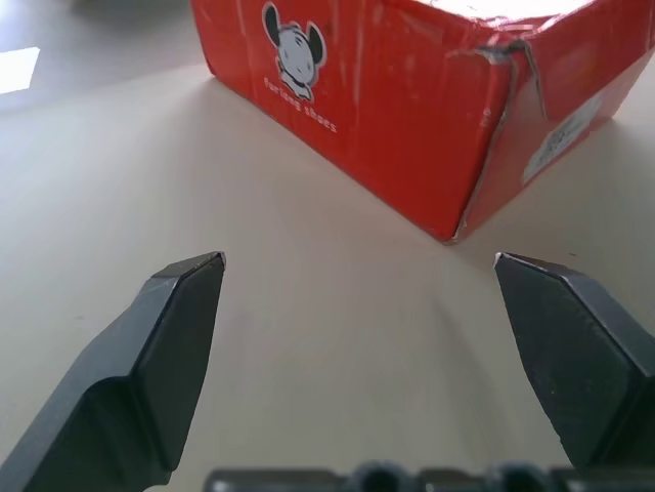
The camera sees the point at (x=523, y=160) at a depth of 156 mm.
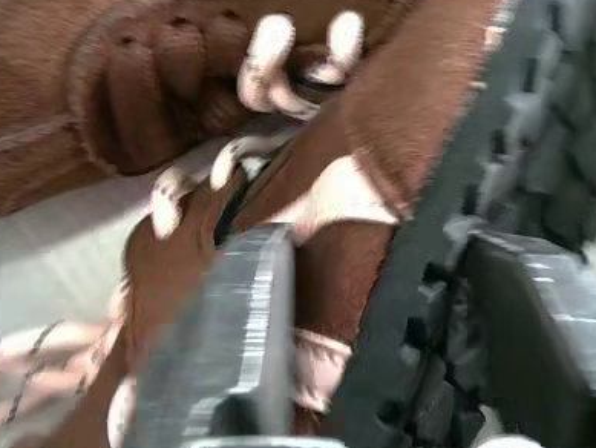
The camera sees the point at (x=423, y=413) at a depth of 96 mm.
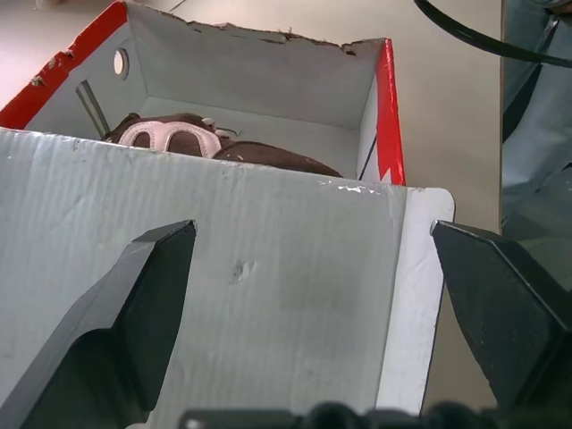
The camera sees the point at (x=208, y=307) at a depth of 125 mm.
